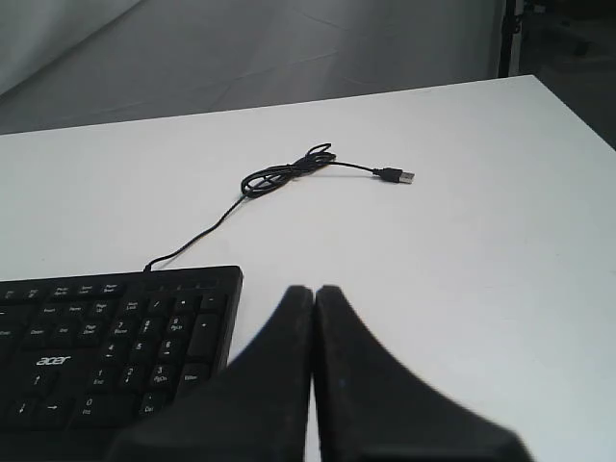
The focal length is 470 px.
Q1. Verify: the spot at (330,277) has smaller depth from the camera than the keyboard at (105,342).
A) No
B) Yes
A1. A

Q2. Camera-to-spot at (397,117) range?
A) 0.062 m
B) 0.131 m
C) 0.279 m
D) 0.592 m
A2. D

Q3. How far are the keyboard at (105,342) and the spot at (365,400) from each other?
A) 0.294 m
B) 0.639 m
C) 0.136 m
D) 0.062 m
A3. A

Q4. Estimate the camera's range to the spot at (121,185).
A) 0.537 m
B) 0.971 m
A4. A

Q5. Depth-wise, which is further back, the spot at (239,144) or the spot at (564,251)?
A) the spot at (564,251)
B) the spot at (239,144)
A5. B

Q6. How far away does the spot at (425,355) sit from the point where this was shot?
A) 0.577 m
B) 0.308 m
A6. B

